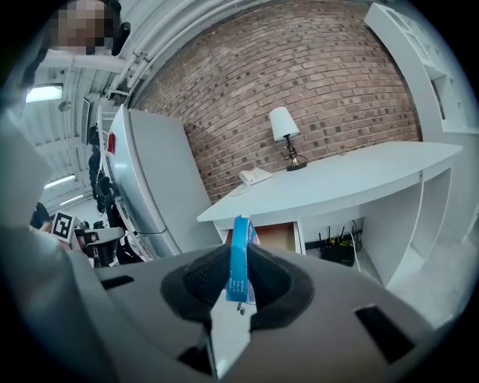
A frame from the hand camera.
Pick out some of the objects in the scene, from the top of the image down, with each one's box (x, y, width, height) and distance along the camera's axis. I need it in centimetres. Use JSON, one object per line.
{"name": "white refrigerator", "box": [102, 105, 119, 153], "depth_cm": 57.9}
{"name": "table lamp", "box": [269, 107, 38, 64], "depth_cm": 56.0}
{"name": "white telephone", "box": [239, 168, 33, 18], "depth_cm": 64.0}

